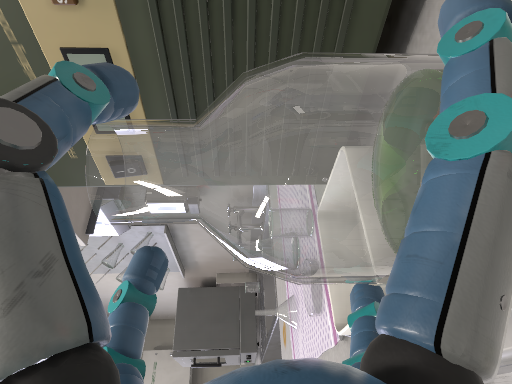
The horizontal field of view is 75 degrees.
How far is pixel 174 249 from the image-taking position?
202.9 cm

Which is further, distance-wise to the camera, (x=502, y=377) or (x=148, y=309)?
(x=502, y=377)

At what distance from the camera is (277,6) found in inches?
8.63

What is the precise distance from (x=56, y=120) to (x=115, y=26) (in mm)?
196

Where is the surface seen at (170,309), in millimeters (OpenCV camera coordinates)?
(-826, 1135, 3235)

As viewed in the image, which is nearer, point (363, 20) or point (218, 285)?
point (363, 20)

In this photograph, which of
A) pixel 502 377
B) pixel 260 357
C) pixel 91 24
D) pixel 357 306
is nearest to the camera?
pixel 357 306

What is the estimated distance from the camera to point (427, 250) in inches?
1.94

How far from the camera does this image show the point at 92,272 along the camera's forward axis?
2155mm

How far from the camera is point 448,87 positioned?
0.067 m

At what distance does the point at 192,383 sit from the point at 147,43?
3584 millimetres

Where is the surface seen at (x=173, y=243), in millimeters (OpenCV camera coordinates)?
(-493, 308, 2000)

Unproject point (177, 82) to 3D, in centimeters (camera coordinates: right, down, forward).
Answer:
(-6.1, -8.6, 26.2)

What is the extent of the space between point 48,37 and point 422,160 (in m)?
0.254

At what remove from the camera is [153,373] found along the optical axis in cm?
310.9

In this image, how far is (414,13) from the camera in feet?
0.786

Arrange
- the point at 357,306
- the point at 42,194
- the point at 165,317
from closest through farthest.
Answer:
the point at 42,194 < the point at 357,306 < the point at 165,317

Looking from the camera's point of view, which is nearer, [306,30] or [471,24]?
[471,24]

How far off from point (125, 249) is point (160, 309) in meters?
1.403

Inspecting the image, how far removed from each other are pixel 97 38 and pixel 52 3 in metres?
0.031

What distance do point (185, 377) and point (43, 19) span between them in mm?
3450

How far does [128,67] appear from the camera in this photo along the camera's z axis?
24.9cm

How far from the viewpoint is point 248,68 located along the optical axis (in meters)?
0.252
